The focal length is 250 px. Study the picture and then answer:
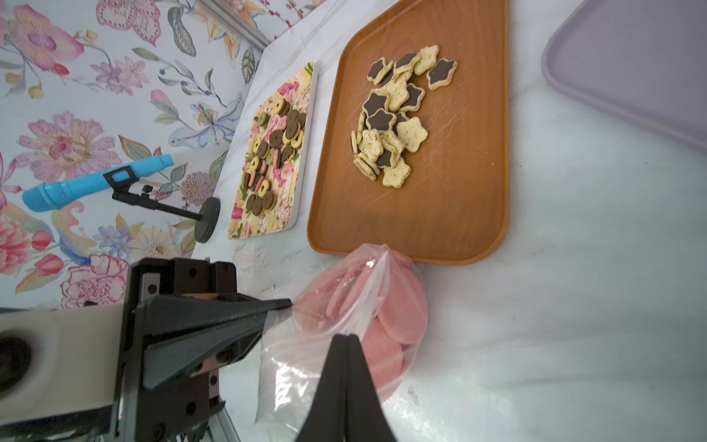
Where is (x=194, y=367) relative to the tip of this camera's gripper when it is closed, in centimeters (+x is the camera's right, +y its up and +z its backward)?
(-8.7, -3.3, -4.7)

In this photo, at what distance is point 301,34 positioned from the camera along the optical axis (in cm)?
55.4

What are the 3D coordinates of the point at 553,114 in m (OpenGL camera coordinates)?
(0.149, 0.065, -0.176)

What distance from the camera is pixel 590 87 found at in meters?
0.164

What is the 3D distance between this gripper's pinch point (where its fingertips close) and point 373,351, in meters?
0.053

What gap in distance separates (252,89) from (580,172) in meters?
0.732

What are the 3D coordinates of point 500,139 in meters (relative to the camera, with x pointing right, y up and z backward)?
(0.123, 0.053, -0.195)

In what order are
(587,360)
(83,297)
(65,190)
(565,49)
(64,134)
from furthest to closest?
(83,297), (64,134), (65,190), (565,49), (587,360)

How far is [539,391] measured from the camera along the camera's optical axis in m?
0.144

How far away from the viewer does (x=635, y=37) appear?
15.5 cm

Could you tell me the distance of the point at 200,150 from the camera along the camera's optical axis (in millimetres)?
698

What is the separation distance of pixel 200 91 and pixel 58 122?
29.4cm

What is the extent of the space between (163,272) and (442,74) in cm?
28.5

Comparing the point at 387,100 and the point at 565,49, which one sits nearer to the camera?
the point at 565,49

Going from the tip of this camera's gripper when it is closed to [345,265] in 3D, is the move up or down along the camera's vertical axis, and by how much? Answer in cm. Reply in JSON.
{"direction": "up", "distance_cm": 2.1}

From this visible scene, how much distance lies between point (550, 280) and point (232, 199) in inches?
22.36

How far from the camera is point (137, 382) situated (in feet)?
0.424

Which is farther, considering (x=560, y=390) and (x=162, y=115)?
(x=162, y=115)

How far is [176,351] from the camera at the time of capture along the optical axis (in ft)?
0.426

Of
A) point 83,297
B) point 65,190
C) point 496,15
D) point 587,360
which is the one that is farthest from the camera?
point 83,297

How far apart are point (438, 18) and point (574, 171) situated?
215 millimetres

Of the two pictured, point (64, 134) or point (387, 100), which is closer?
point (387, 100)

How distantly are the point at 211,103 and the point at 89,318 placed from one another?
27.83 inches

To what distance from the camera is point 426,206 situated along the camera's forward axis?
0.223m

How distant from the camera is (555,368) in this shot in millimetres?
141

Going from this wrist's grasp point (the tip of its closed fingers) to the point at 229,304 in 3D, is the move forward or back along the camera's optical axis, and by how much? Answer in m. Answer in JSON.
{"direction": "forward", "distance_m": 0.039}

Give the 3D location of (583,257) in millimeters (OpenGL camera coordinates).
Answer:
(141, -25, -146)
